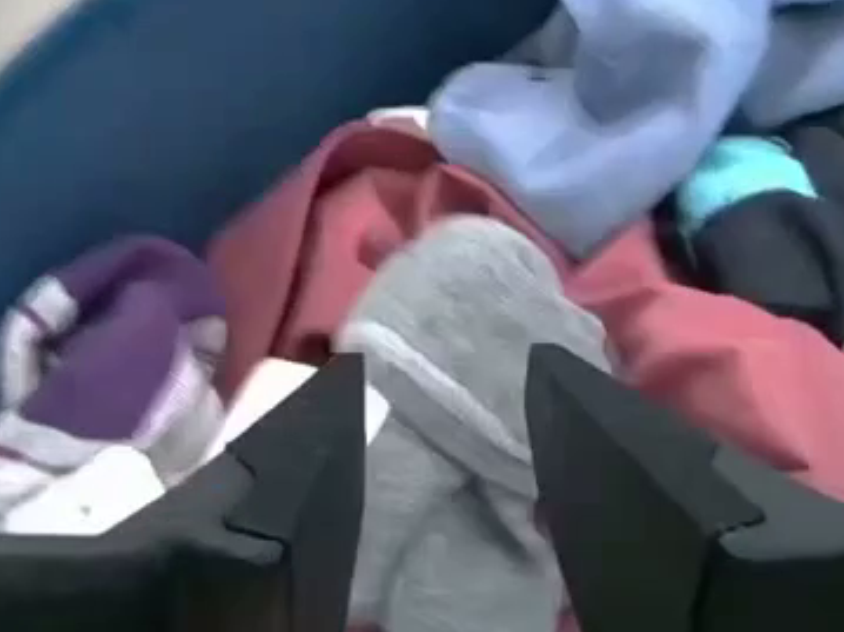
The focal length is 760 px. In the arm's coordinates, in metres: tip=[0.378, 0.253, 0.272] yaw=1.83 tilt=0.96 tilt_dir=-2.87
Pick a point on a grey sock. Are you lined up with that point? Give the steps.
Grey sock: pixel (452, 334)
Going straight down, the gripper lands at: (439, 508)
Offset right in the image ≈ 0.003 m
Offset up in the image ≈ 0.032 m
Image right, in the arm's axes = (cos(yaw), sin(yaw)) = (cos(1.83), sin(1.83)) = (-0.256, 0.967)
Image up, in the arm's axes = (-sin(yaw), cos(yaw)) = (-0.967, -0.256)
Move = offset right × image right + offset up × image up = 0.003 × (-0.256, 0.967) + 0.032 × (-0.967, -0.256) = (-0.032, -0.005) m
Goal = tip + move = (0.378, 0.253) + (-0.032, -0.005) = (0.346, 0.248) m
Distance to move = √((-0.032)² + (-0.005)²) = 0.032 m
Lined up (within 0.02 m)? 0.032 ≥ 0.02, so no
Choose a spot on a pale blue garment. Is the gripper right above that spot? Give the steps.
Pale blue garment: pixel (657, 62)
Going straight down, the gripper lands at: (439, 508)
Offset right in the image ≈ 0.060 m
Offset up in the image ≈ 0.107 m
Image right, in the arm's axes = (cos(yaw), sin(yaw)) = (cos(1.83), sin(1.83)) = (-0.256, 0.967)
Image up, in the arm's axes = (-sin(yaw), cos(yaw)) = (-0.967, -0.256)
Move = offset right × image right + offset up × image up = 0.060 × (-0.256, 0.967) + 0.107 × (-0.967, -0.256) = (-0.119, 0.031) m
Goal = tip + move = (0.378, 0.253) + (-0.119, 0.031) = (0.259, 0.284) m
Distance to move = √((-0.119)² + 0.031²) = 0.123 m
Lined up (within 0.02 m)? 0.123 ≥ 0.02, so no
